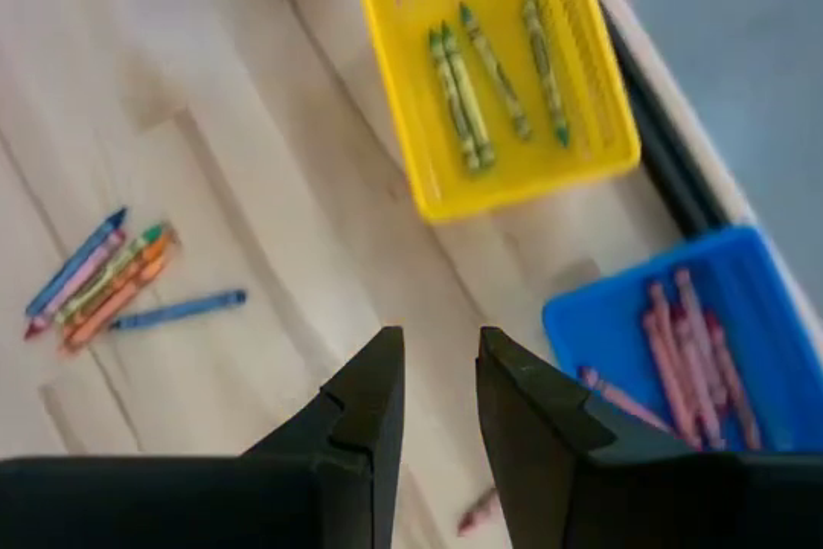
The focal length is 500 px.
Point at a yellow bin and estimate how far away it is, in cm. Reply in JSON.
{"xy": [538, 166], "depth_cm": 29.5}
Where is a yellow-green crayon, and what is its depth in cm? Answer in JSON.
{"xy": [560, 109], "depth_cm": 29.0}
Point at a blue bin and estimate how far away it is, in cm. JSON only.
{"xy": [593, 317], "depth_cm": 29.3}
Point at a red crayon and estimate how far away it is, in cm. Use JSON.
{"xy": [721, 353], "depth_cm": 28.1}
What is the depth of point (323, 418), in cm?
6.6
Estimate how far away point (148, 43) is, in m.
0.320
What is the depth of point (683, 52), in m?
1.014
